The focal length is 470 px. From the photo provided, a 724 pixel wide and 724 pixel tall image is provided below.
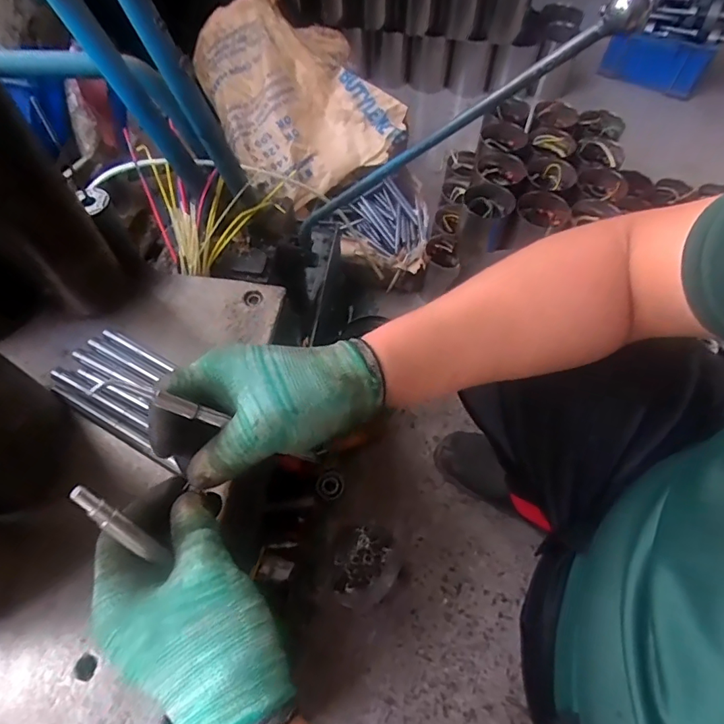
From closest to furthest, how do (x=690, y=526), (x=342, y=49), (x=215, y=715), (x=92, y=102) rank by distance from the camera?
(x=215, y=715) → (x=690, y=526) → (x=92, y=102) → (x=342, y=49)

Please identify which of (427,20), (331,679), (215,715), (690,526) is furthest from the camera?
(427,20)

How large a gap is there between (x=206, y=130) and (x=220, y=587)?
0.462 meters

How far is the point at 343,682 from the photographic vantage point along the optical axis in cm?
68.7

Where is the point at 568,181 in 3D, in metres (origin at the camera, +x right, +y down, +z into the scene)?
(0.380, -0.334, 0.859)

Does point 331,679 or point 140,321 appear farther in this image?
point 331,679

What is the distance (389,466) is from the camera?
85.9 cm

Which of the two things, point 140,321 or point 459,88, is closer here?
point 140,321

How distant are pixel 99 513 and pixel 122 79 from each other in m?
0.434

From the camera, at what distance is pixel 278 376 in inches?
11.44

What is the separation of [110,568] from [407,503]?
616 mm

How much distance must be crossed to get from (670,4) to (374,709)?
179.1 centimetres

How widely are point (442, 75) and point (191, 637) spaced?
5.734 ft

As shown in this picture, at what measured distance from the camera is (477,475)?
80.4 cm

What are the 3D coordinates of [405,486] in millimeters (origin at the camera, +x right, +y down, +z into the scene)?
(79, 220, 842)

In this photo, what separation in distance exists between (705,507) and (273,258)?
548 millimetres

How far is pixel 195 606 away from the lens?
248mm

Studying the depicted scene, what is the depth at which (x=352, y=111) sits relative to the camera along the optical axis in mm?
997

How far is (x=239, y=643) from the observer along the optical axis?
0.242m

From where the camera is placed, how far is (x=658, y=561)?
0.925 ft

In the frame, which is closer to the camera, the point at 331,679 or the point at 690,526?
the point at 690,526

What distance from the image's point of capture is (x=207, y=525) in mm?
287

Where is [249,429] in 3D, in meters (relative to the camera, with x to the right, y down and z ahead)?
(-0.065, 0.039, 0.279)
